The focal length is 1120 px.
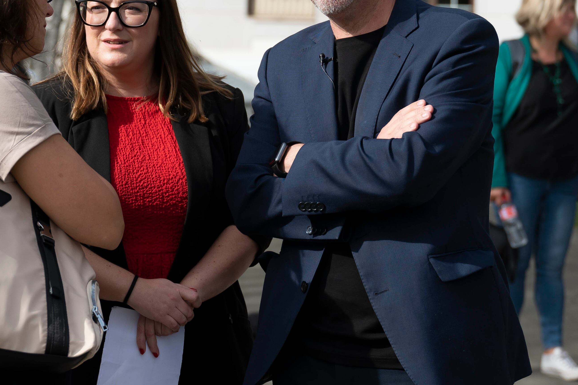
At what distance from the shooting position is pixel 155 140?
2844 millimetres

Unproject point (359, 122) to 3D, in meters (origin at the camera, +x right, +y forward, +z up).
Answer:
(0.16, 2.58, 0.16)

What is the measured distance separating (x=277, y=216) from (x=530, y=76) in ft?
12.2

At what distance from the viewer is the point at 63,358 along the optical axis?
210 centimetres

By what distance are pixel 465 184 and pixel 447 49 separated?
12.1 inches

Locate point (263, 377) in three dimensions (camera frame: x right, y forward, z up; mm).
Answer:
(-59, 2596, -425)

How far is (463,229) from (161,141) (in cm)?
83

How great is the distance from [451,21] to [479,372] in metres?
0.79

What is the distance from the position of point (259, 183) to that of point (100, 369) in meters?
0.60

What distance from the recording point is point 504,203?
5985mm

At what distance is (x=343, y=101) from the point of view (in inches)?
105

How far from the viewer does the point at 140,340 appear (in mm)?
2733

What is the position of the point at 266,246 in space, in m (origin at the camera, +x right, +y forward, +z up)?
(-0.06, 2.88, -0.14)

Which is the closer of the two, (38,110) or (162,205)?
(38,110)

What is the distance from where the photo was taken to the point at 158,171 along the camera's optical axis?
280cm

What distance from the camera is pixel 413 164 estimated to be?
92.5 inches

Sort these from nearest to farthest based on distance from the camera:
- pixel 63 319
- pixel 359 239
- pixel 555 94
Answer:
pixel 63 319 → pixel 359 239 → pixel 555 94

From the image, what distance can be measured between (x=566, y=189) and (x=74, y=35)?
12.6 ft

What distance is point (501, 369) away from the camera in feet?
8.13

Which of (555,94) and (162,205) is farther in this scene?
(555,94)

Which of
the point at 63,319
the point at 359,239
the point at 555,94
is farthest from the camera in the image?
the point at 555,94

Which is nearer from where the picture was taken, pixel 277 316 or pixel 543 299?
pixel 277 316

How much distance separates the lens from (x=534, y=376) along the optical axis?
20.5 ft
